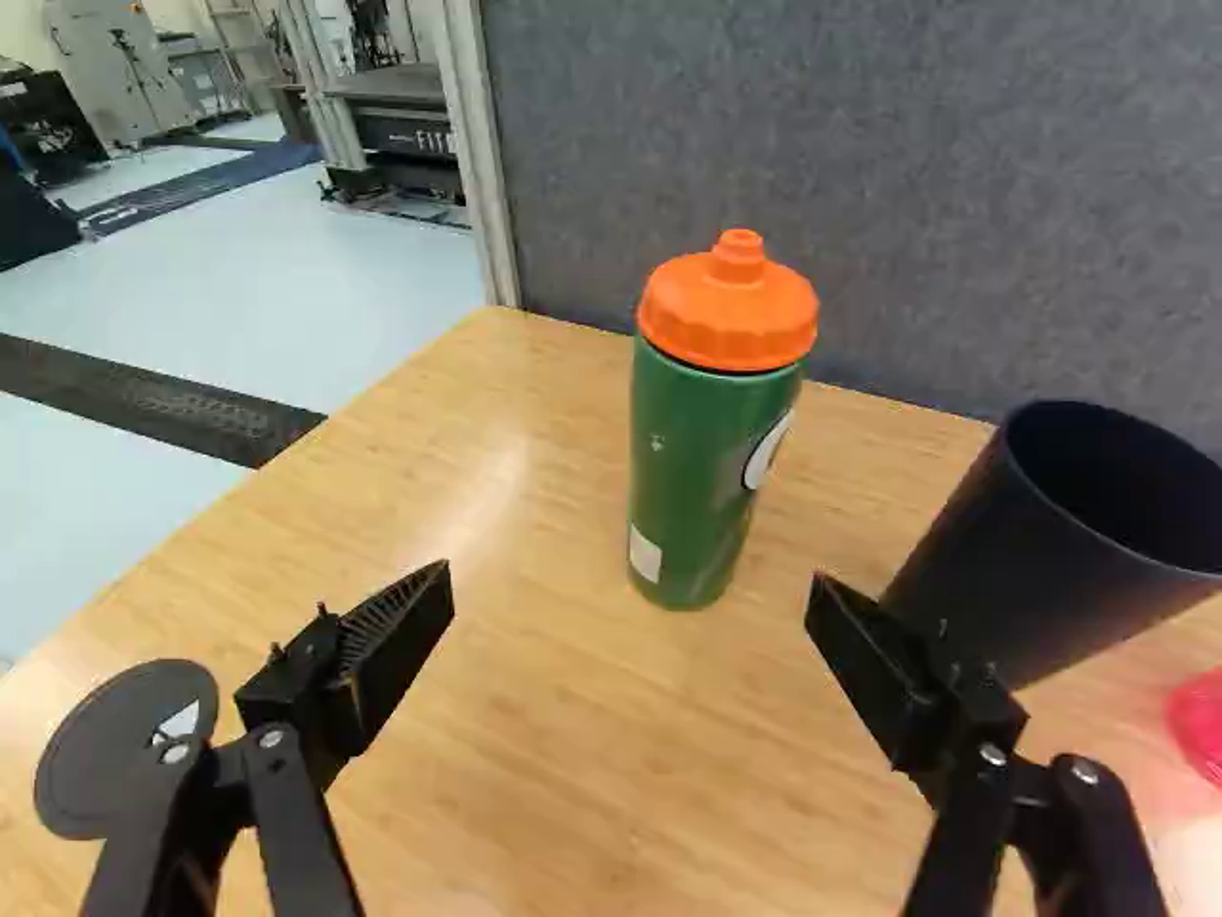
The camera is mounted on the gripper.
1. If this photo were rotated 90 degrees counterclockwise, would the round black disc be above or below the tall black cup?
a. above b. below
b. below
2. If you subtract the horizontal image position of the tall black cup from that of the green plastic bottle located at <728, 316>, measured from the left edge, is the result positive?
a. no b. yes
a. no
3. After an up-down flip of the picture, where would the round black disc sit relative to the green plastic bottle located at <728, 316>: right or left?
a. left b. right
a. left
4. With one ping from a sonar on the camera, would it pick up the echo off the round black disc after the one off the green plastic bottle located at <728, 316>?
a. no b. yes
b. yes
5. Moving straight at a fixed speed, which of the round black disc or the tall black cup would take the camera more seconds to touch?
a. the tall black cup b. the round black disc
b. the round black disc
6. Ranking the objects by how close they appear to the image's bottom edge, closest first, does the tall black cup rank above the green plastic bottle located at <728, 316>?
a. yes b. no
a. yes
